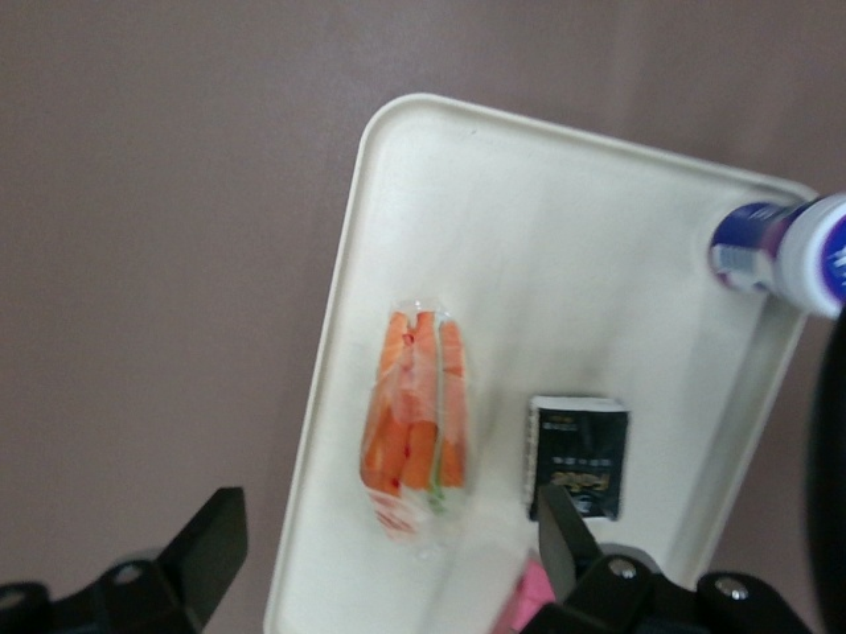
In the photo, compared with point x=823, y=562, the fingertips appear higher.
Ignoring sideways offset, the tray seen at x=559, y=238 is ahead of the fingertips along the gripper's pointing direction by 14.8 cm.
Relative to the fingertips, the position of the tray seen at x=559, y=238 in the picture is higher.
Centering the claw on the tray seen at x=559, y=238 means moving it 8.4 cm to the right and 8.1 cm up.
